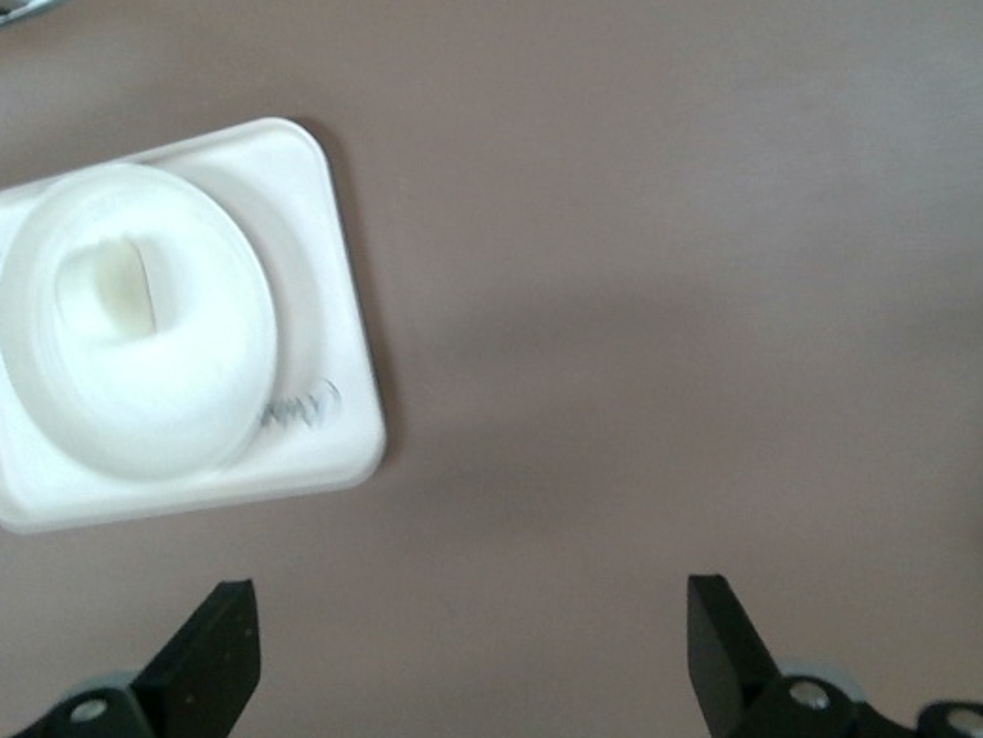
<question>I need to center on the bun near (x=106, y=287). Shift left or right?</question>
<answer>Left</answer>
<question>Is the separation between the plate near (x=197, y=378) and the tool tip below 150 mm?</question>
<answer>No</answer>
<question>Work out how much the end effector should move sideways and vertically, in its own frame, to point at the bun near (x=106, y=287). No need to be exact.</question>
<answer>Left: 249 mm, then up: 48 mm</answer>
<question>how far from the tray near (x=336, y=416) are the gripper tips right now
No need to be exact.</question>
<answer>Roughly 288 mm</answer>
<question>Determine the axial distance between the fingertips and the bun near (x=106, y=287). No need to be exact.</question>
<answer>Roughly 305 mm</answer>
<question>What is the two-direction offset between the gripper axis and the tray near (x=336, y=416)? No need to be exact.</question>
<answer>Left: 97 mm, then down: 26 mm</answer>
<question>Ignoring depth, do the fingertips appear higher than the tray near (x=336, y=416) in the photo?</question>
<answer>No</answer>
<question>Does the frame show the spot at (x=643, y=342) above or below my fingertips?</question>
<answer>Above</answer>
